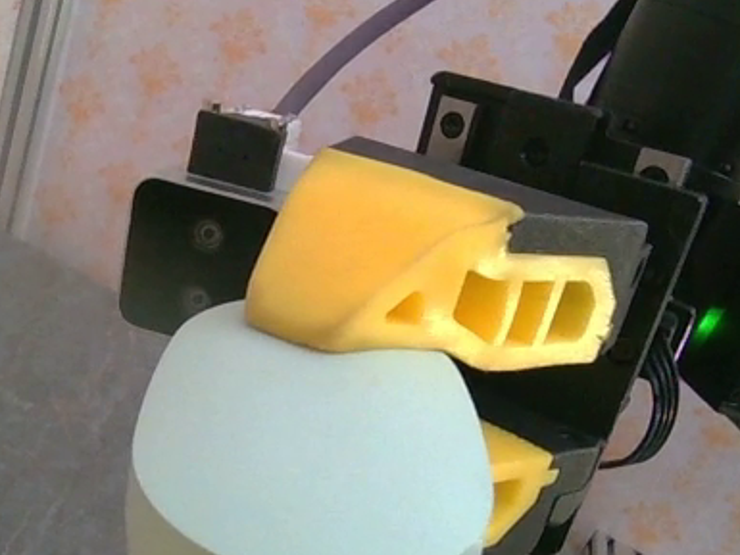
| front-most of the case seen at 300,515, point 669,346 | the case seen at 300,515 |
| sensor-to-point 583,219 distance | 11.8 cm |
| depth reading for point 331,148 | 12.1 cm |
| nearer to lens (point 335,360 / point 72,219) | point 335,360 |
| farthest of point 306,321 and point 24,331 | point 24,331 |
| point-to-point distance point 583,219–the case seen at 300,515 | 6.9 cm |
